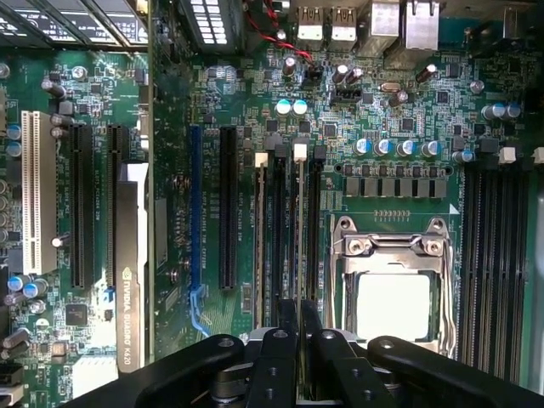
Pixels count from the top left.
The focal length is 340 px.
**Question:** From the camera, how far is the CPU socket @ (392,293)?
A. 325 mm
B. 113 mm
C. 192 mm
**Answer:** C.

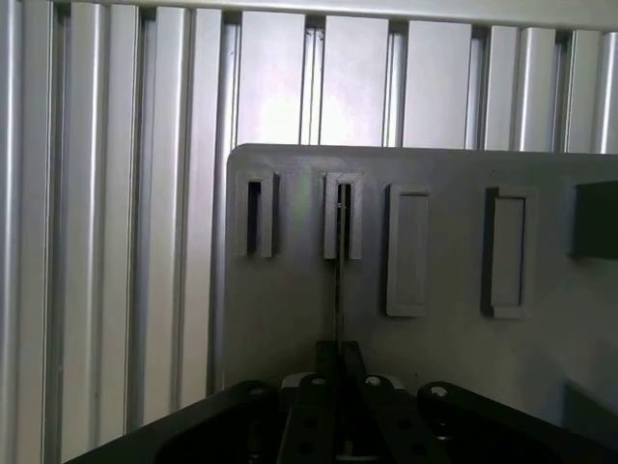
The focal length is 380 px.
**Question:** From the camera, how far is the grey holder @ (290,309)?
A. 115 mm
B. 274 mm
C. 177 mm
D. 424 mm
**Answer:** C.

